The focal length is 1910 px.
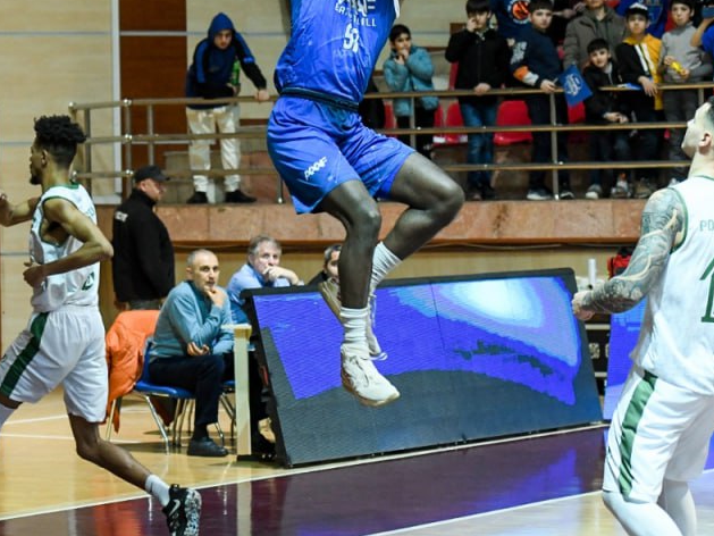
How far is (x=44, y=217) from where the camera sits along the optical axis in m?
9.46

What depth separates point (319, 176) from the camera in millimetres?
7644

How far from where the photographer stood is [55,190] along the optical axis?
9.49m

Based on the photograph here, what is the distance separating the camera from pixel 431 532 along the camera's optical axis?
1028 cm

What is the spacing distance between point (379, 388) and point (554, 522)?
325cm

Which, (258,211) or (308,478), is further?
(258,211)

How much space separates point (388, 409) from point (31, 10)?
8095mm

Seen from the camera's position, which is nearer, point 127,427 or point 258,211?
point 127,427

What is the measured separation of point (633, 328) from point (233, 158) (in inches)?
212

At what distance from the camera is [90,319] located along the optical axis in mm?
9712

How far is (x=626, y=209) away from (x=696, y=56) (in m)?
1.54

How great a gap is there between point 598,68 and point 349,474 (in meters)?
6.42

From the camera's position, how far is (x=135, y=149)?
66.8 ft

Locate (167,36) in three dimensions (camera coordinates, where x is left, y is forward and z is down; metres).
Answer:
(2.04, 20.47, -2.49)

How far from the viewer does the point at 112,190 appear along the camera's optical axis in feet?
65.1

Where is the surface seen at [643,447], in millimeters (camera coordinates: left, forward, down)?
(-1066, 7254, 671)

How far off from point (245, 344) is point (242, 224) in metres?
5.66

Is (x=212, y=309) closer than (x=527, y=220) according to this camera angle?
Yes

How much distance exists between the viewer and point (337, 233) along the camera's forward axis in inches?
736

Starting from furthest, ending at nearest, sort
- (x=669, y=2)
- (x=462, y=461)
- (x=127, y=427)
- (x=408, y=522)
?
(x=669, y=2) > (x=127, y=427) > (x=462, y=461) > (x=408, y=522)

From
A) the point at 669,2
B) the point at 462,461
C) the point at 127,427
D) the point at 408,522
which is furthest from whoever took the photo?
the point at 669,2

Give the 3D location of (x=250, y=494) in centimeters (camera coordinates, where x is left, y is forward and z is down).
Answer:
(65, 1170, 138)

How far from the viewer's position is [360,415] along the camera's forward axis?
13.5 meters
